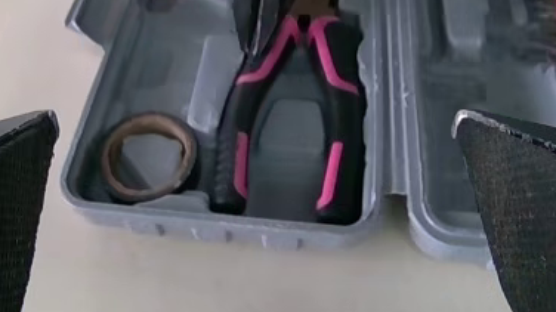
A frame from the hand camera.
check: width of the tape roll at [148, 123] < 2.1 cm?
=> no
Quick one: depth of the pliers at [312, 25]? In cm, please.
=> It's about 26.0 cm away.
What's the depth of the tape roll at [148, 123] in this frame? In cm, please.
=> Roughly 24.3 cm from the viewpoint.
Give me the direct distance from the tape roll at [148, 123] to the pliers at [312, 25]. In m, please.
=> Close to 0.084 m.
